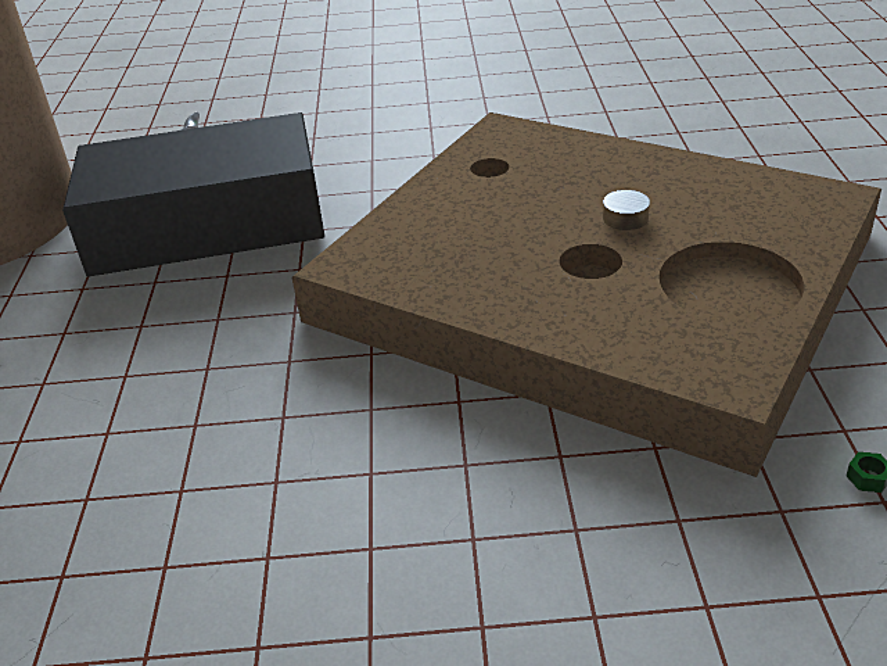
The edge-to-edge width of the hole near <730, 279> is 43 millimeters.
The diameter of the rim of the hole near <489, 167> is 15 millimeters.
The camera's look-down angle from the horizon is 38°.
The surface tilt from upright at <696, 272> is 90°.
